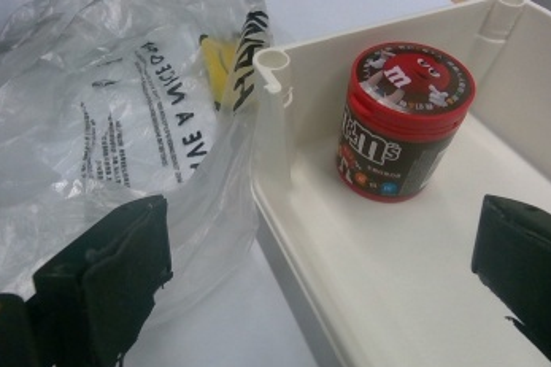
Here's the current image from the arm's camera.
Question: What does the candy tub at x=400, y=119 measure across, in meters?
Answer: 0.058 m.

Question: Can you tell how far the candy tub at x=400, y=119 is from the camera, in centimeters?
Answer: 16.6 cm.

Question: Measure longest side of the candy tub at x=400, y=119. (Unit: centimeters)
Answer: 9.4 cm.

